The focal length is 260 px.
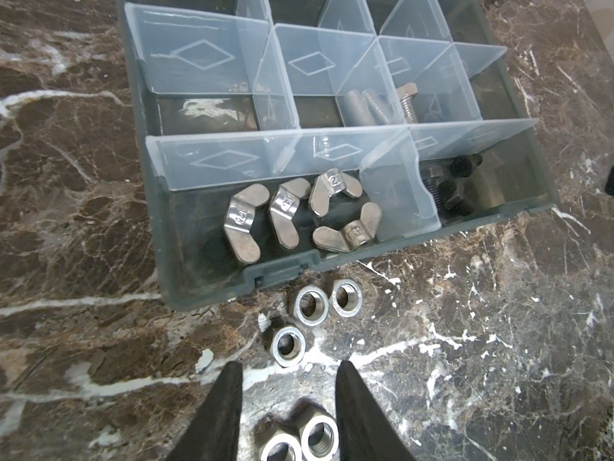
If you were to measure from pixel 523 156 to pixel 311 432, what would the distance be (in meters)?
0.268

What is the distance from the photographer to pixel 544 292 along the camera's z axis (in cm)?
27.2

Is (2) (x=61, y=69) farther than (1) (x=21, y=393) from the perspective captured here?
Yes

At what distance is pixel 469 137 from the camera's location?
21.6 centimetres

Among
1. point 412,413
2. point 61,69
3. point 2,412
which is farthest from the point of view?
point 412,413

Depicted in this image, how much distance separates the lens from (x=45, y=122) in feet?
0.460

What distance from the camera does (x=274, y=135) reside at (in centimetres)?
12.6

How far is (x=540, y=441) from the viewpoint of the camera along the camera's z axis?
22.8 centimetres

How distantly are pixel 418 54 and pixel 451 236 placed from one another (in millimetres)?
143

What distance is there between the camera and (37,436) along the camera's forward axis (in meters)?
0.113

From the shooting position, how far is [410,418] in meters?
0.188

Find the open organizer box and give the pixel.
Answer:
(202, 295)

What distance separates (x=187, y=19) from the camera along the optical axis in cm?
12.6

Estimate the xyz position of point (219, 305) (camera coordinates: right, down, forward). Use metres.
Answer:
(-0.054, 0.043, 0.156)

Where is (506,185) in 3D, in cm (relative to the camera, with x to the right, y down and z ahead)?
(18.4, -3.9, 25.4)

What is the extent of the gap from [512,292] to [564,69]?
1.174 feet

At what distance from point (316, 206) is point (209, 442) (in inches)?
5.27

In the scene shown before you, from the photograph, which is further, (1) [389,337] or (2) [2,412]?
(1) [389,337]
